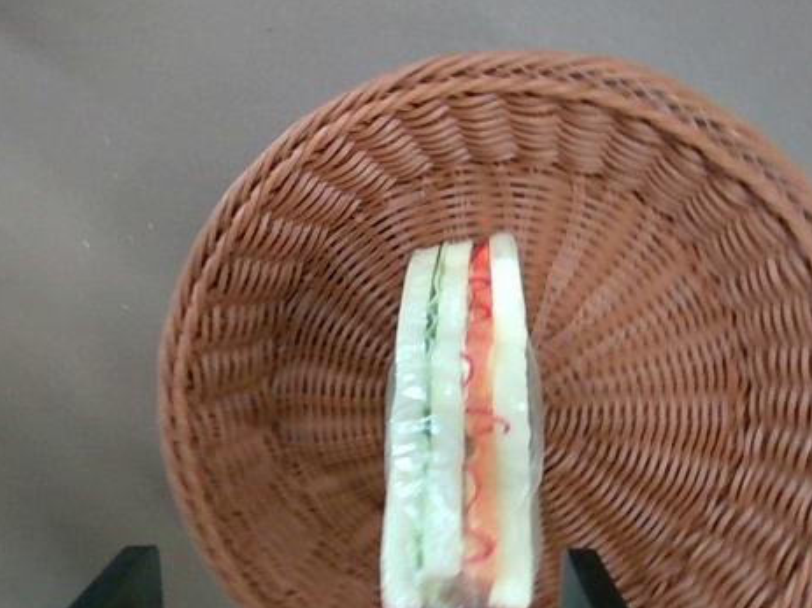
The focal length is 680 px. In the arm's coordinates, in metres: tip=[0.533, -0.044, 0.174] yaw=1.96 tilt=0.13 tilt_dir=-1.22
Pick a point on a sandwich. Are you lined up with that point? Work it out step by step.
Sandwich: pixel (462, 456)
Where the gripper would land: (409, 456)
Offset right in the image ≈ 0.018 m
Offset up in the image ≈ 0.000 m
Image right, in the arm's axes = (cos(yaw), sin(yaw)) = (cos(1.96), sin(1.96)) = (-0.379, 0.925)
Image up, in the arm's axes = (-sin(yaw), cos(yaw)) = (-0.925, -0.379)
Move = offset right * image right + offset up * image up = 0.018 * (-0.379, 0.925) + 0.000 * (-0.925, -0.379) = (-0.007, 0.017) m
Goal = tip + move = (0.533, -0.044) + (-0.007, 0.017) = (0.526, -0.027) m
Distance to move = sqrt((-0.007)^2 + 0.017^2) = 0.018 m
Lined up (within 0.02 m)? 0.018 < 0.02, so yes
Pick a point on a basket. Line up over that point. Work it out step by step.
Basket: pixel (292, 209)
Where the gripper would land: (409, 456)
Offset right in the image ≈ -0.056 m
Offset up in the image ≈ 0.087 m
Image right, in the arm's axes = (cos(yaw), sin(yaw)) = (cos(1.96), sin(1.96)) = (-0.379, 0.925)
Image up, in the arm's axes = (-sin(yaw), cos(yaw)) = (-0.925, -0.379)
Move = offset right * image right + offset up * image up = -0.056 * (-0.379, 0.925) + 0.087 * (-0.925, -0.379) = (-0.059, -0.085) m
Goal = tip + move = (0.533, -0.044) + (-0.059, -0.085) = (0.474, -0.129) m
Distance to move = sqrt((-0.059)^2 + (-0.085)^2) = 0.103 m
Lined up before moving (within 0.02 m)? 0.103 >= 0.02, so no
